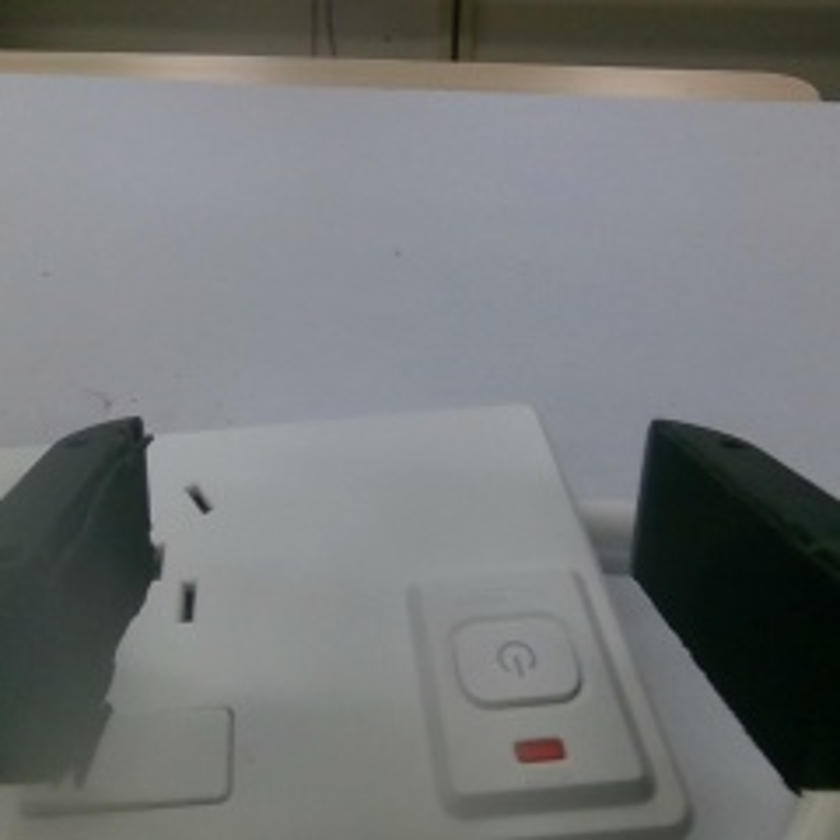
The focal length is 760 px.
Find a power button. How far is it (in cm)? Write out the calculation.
Position in the image: (512, 652)
Edge pixels: (458, 667), (573, 656)
Size in the image = √((573 - 458)² + (667 - 656)²) = 116 px
Real size ≈ 1.8 cm
Depth = focal length × real size / size in the image = 760 × 1.8 / 116 = 11.8 cm
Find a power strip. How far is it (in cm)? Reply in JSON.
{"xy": [379, 684], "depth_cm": 11.8}
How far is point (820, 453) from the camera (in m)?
0.181
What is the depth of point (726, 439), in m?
0.089
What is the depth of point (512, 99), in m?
0.345
